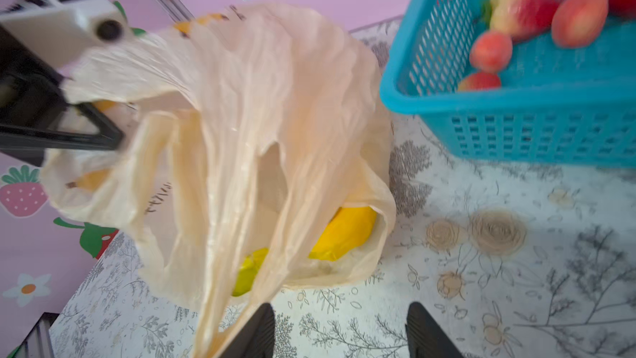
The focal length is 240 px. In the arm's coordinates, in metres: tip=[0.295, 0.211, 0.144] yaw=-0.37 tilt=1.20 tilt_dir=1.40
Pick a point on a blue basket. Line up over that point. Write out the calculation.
Blue basket: at (595, 105)
Spot straight below the gripper: (415, 352)
Error right in the image ≈ 0.126 m
Error up in the image ≈ 0.076 m
Image right, in the arm's axes = (cos(yaw), sin(yaw)) = (cos(-0.37), sin(-0.37)) = (0.932, -0.362)
Image up, in the arm's axes = (-sin(yaw), cos(yaw)) = (0.362, 0.932)
Move = error right × image right + error up × image up = 0.126 × (0.932, -0.362) + 0.076 × (0.362, 0.932) = (0.145, 0.025) m
Target = tip + move = (0.295, 0.211) + (0.145, 0.025) = (0.440, 0.236) m
Distance to move = √(0.145² + 0.025²) = 0.147 m
Lined up before the move (within 0.02 m)? 0.147 ≥ 0.02, so no
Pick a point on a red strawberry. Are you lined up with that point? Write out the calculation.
Red strawberry: at (521, 7)
Spot straight below the gripper: (415, 352)
Error right in the image ≈ 0.173 m
Error up in the image ≈ 0.256 m
Image right, in the arm's axes = (cos(yaw), sin(yaw)) = (cos(-0.37), sin(-0.37)) = (0.932, -0.362)
Image up, in the arm's axes = (-sin(yaw), cos(yaw)) = (0.362, 0.932)
Move = error right × image right + error up × image up = 0.173 × (0.932, -0.362) + 0.256 × (0.362, 0.932) = (0.254, 0.176) m
Target = tip + move = (0.295, 0.211) + (0.254, 0.176) = (0.549, 0.387) m
Distance to move = √(0.254² + 0.176²) = 0.309 m
Lined up (within 0.02 m)? 0.309 ≥ 0.02, so no
